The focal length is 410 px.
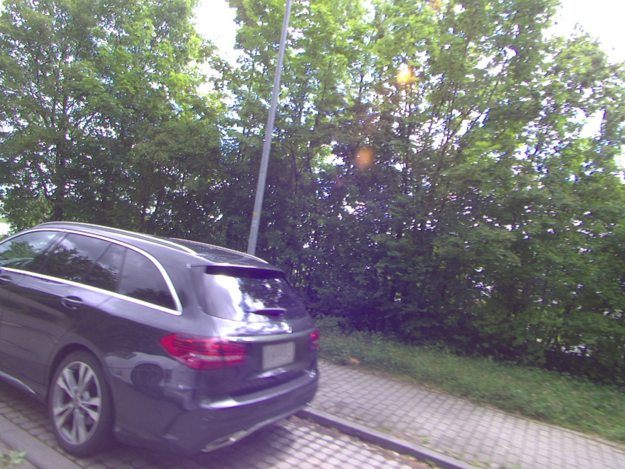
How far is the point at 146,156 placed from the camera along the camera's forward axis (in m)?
9.09

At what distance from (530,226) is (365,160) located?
330 centimetres

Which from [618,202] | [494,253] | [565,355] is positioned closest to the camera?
[494,253]

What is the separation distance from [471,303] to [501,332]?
992mm

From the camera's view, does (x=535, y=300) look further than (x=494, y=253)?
Yes

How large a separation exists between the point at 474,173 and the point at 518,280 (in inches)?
97.5

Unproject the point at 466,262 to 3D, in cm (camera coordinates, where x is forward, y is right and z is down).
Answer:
(668, 248, 44)

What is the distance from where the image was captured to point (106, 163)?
9.72 metres

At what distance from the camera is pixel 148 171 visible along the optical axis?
9712mm

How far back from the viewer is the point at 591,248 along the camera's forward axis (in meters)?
6.29

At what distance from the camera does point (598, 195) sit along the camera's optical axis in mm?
6595

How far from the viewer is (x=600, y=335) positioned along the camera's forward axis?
19.6ft

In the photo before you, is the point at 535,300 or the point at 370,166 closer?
the point at 535,300

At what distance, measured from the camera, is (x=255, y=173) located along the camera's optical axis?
799 cm

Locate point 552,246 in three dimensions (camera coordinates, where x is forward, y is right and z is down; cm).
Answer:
(654, 375, 18)

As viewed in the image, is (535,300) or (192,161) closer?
(535,300)

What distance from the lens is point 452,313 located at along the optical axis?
7683 mm

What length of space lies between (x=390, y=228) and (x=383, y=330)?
2150 mm

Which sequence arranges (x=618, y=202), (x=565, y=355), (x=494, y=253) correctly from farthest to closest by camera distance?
(x=565, y=355) → (x=618, y=202) → (x=494, y=253)

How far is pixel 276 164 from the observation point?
29.2ft

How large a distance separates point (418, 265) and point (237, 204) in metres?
3.85

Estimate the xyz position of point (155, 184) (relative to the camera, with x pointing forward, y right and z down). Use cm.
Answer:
(962, -369, -113)

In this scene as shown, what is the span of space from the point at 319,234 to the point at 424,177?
322cm
